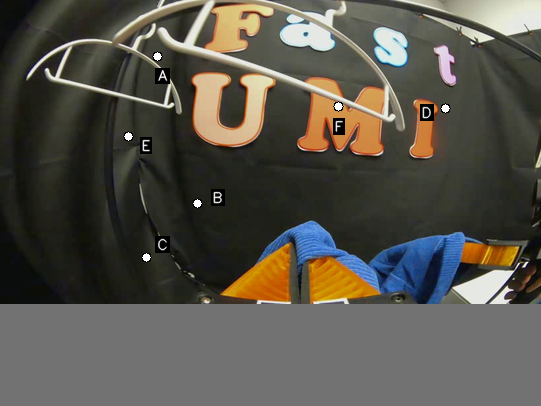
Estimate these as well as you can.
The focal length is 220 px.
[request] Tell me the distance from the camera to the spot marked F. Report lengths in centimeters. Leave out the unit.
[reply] 76.2
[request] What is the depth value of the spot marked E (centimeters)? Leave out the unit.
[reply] 72.1
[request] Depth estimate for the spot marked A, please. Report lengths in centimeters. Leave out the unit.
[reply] 75.6
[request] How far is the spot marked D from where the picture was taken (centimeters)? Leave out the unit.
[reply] 75.6
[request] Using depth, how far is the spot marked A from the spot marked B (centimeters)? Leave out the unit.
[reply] 74.9
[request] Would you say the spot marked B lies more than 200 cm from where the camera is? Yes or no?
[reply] no
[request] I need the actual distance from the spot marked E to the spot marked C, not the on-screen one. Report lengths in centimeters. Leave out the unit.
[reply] 59.8
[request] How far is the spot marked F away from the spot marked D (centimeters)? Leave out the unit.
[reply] 59.9
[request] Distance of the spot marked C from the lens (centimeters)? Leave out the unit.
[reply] 71.2
